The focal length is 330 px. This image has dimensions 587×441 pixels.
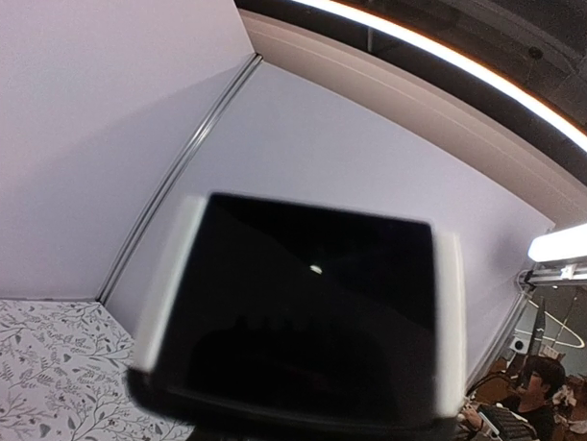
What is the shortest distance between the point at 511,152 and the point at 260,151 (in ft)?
6.841

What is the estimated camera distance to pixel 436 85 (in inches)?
90.18

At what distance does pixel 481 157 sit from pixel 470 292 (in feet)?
5.752

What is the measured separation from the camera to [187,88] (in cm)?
80.5

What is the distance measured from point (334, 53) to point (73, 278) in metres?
2.449

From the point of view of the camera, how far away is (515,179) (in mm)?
2025

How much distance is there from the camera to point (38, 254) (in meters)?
0.617

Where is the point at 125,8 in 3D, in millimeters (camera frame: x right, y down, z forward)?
(-332, -420, 496)

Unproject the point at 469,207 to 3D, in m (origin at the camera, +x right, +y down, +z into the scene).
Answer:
(0.472, -0.035, 0.795)

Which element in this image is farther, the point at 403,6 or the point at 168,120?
the point at 403,6

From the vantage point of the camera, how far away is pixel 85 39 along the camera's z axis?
0.467 meters

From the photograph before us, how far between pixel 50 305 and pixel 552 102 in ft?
9.941

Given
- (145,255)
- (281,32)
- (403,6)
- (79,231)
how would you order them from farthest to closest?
(281,32) > (403,6) > (145,255) > (79,231)

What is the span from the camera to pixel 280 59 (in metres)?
2.528

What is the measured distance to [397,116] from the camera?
7.428ft

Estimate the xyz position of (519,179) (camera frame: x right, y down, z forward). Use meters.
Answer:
(1.668, -0.302, 2.020)

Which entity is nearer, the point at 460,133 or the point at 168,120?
the point at 168,120

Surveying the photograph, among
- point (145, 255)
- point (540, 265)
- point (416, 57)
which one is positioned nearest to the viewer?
point (540, 265)

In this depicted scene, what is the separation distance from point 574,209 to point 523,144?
2.184 ft

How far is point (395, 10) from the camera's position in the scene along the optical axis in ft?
6.815

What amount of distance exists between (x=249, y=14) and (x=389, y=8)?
1352 mm

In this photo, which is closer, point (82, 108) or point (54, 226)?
point (82, 108)

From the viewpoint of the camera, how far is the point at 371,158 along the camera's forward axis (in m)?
0.865
